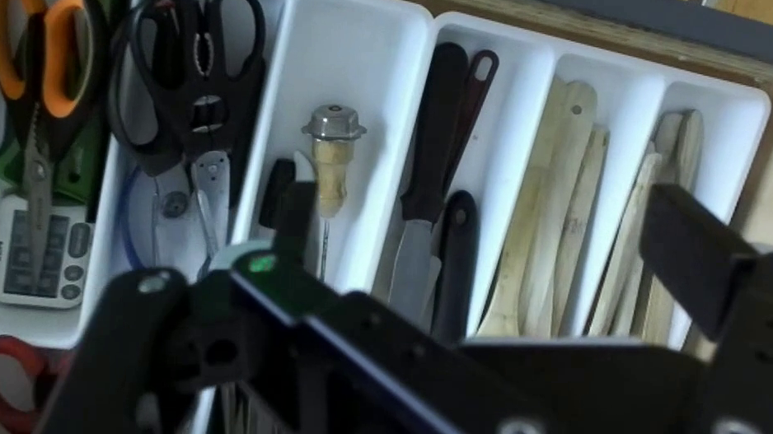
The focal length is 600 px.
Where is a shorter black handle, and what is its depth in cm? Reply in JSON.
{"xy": [446, 78], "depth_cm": 44.3}
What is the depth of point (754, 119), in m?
0.478
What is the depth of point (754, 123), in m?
0.478
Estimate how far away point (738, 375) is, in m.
0.079
